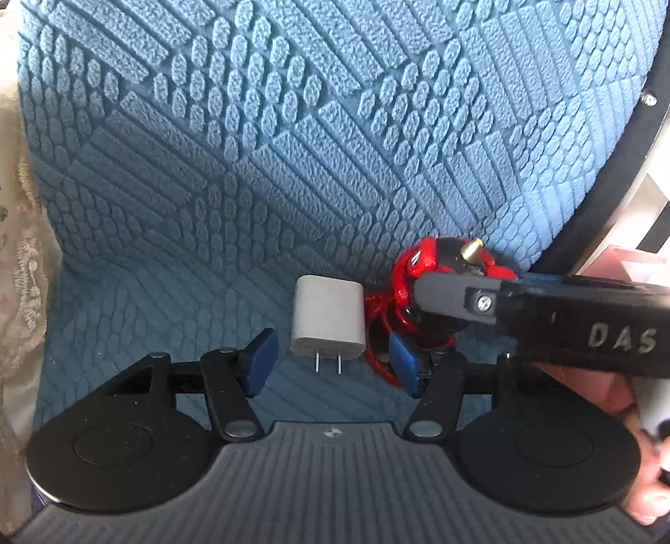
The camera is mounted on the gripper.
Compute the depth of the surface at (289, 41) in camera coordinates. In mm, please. 101 mm
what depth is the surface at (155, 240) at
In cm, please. 16 cm
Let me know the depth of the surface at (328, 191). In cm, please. 16 cm
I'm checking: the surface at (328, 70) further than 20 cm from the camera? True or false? False
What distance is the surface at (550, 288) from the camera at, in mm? 81 mm
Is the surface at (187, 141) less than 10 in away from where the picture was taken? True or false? True
